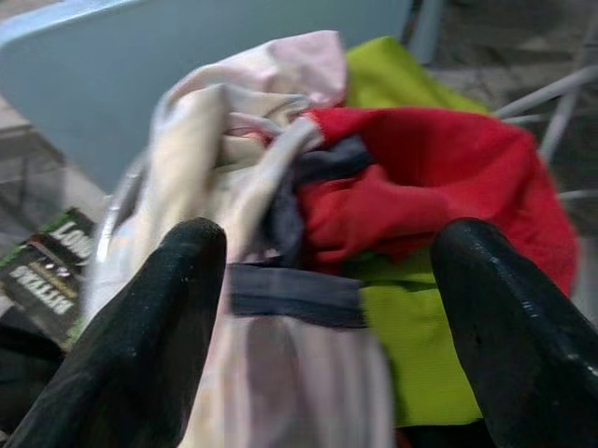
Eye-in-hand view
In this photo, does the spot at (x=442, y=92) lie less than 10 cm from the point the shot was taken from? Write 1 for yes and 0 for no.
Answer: 0
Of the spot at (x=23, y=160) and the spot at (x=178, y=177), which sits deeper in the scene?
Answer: The spot at (x=23, y=160)
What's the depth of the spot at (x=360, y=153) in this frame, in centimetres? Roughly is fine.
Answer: Roughly 21 cm
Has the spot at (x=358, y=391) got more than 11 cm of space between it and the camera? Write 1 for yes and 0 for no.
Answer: 1
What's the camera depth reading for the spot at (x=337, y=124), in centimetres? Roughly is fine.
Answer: Roughly 21 cm
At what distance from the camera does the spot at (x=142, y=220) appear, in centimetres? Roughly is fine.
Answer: Roughly 20 cm
